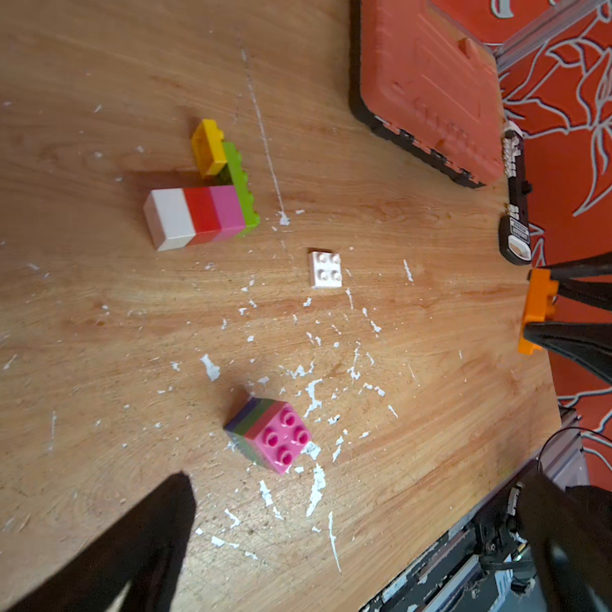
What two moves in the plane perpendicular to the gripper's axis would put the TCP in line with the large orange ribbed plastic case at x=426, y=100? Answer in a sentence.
The in-plane displacement from the gripper axis to the large orange ribbed plastic case at x=426, y=100 amounts to 8.4 cm right and 9.8 cm up.

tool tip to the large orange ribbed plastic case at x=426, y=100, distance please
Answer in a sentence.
Measured from the fingertips, the large orange ribbed plastic case at x=426, y=100 is 41.9 cm away.

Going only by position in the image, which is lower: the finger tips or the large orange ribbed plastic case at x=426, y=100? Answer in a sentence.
In the image, the finger tips appear lower than the large orange ribbed plastic case at x=426, y=100.

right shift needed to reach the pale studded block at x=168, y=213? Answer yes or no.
no

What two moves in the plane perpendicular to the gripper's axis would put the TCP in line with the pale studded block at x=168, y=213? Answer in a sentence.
Aligning the claw with the pale studded block at x=168, y=213 in the tool frame takes 12.5 cm left and 3.1 cm up.

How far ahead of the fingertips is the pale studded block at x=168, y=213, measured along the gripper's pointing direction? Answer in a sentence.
In the gripper's forward direction, the gap from the tips to the pale studded block at x=168, y=213 measures 16.5 cm.

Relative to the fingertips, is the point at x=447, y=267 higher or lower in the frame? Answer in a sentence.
In the frame, the point at x=447, y=267 appears higher than the fingertips.

